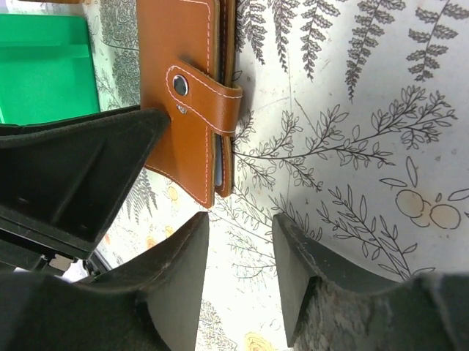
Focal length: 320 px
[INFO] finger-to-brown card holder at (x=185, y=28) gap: 3.5 in
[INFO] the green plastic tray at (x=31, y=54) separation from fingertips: 8.8 in
